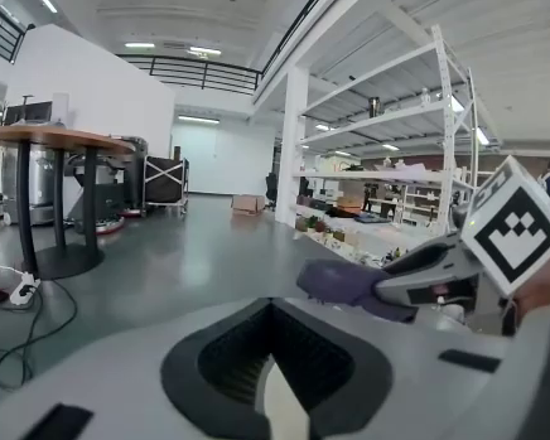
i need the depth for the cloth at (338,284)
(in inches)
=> 9 in
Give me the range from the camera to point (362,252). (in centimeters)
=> 186 cm
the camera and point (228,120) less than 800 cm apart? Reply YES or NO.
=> YES
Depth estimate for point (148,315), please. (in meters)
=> 0.68 m
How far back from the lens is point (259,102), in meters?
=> 3.92 m
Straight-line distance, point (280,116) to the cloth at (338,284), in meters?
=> 5.31 m
